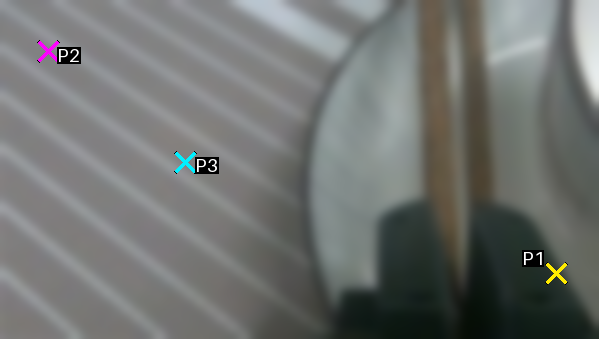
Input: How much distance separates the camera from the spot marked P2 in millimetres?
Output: about 227 mm
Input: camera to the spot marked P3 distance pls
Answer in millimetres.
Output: about 194 mm
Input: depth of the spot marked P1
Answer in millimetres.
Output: about 80 mm
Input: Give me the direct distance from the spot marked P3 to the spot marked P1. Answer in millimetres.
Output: about 133 mm
